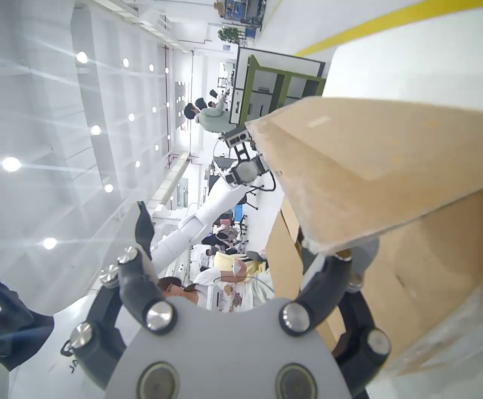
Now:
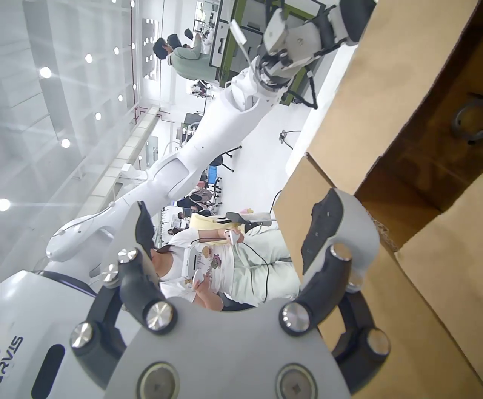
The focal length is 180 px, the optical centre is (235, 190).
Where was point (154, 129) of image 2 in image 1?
[185, 172]
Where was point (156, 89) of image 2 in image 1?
[186, 137]
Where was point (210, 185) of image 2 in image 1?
[236, 223]
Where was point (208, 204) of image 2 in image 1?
[234, 242]
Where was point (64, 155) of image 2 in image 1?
[107, 199]
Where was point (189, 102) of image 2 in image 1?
[216, 146]
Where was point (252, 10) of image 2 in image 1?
[261, 78]
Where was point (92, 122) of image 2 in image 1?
[132, 169]
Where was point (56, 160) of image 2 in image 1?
[100, 203]
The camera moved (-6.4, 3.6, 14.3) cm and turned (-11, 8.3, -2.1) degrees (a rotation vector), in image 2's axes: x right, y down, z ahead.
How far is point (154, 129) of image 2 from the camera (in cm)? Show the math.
In image 1: (185, 172)
Lens distortion: small
With the camera's turn undone = (185, 172) rotated by (11, -8.3, 2.1) degrees = (154, 131)
Shift in y = 131 - 129 = 2 px, too small to triangulate
Depth ≈ 584.7 cm
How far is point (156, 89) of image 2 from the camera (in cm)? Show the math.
In image 1: (186, 137)
Lens distortion: small
With the camera's turn undone = (186, 137) rotated by (11, -8.3, 2.1) degrees = (154, 90)
Shift in x = 154 - 156 = -2 px, too small to triangulate
Depth ≈ 572.3 cm
